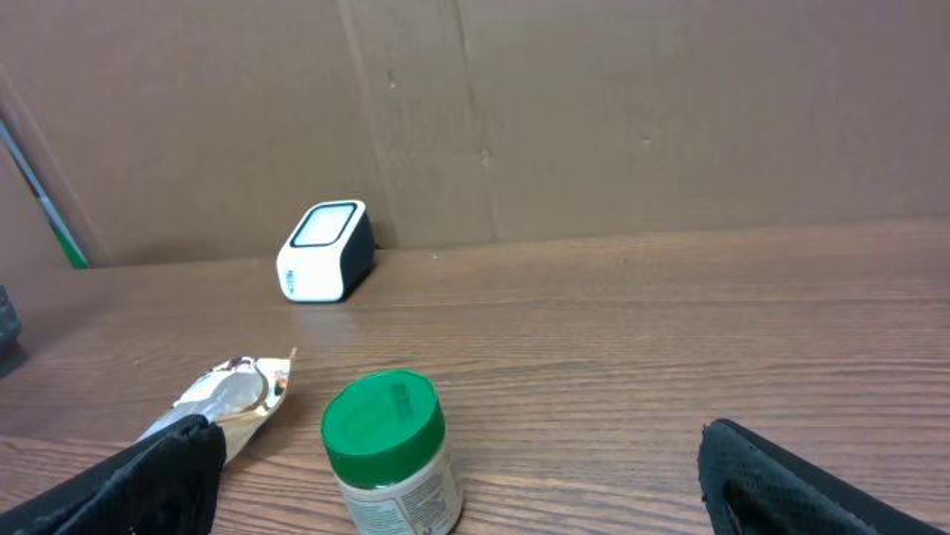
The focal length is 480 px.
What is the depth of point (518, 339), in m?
0.449
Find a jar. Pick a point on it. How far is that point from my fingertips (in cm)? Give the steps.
Where the fingertips would meet: at (469, 442), depth ≈ 9.5 cm
Jar: at (383, 421), depth ≈ 25.7 cm
Ahead = object depth − fingertip depth = 25.7 − 9.5 = 16.2 cm
Right of the fingertips ≈ -4.6 cm
Down from the fingertips ≈ 4.8 cm
Total distance = √(ahead² + right² + down²) = √(16.2² + (-4.6)² + 4.8²) = 17.5 cm
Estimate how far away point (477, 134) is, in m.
0.604
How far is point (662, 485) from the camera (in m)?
0.286
